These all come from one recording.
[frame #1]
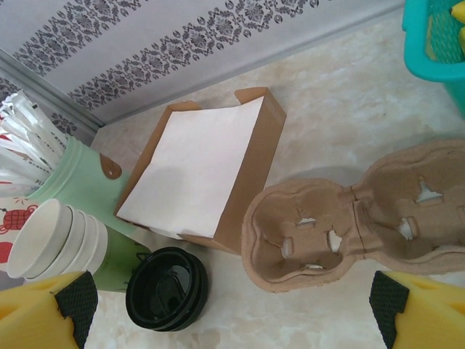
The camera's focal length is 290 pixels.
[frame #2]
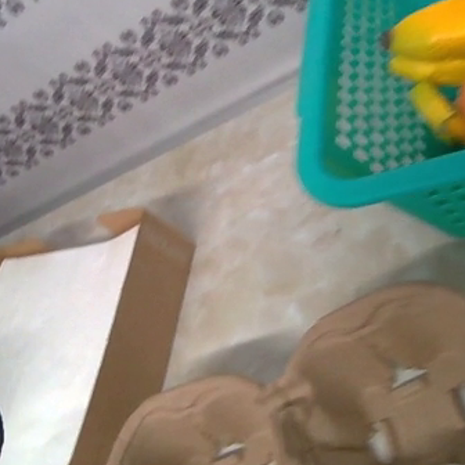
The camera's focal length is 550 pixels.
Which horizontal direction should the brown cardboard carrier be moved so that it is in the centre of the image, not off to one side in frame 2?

Left

